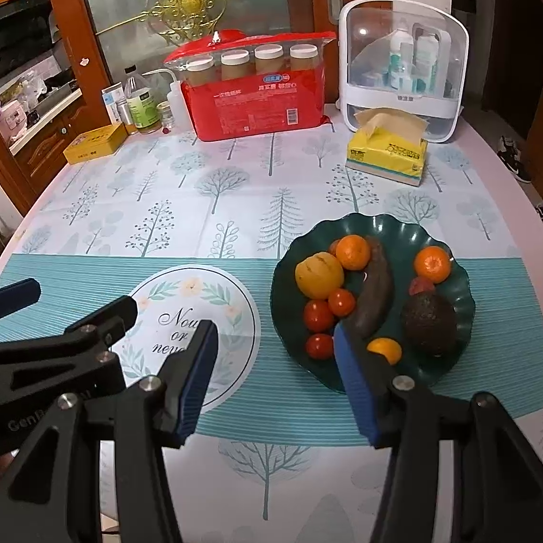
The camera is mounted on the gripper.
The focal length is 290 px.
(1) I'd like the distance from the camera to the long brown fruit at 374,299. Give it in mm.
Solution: 287 millimetres
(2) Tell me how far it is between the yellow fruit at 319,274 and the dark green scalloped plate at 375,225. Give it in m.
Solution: 0.127 metres
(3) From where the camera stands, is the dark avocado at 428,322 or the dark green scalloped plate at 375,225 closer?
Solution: the dark avocado
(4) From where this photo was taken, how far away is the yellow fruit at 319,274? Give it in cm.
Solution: 30.0 centimetres
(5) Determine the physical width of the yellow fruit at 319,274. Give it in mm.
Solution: 52 millimetres
